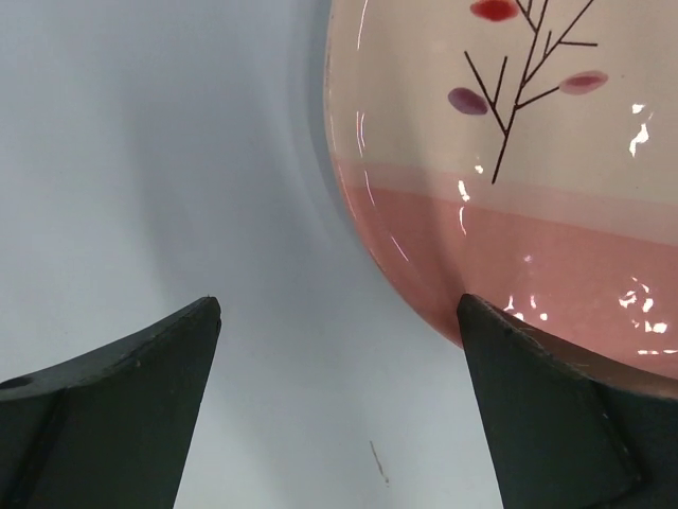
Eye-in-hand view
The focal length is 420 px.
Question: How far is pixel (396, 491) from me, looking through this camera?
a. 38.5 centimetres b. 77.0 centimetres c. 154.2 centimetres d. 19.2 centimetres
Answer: d. 19.2 centimetres

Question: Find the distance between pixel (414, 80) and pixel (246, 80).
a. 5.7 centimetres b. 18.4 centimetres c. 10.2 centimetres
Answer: a. 5.7 centimetres

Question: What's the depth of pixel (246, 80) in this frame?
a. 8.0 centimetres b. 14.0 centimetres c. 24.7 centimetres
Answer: b. 14.0 centimetres

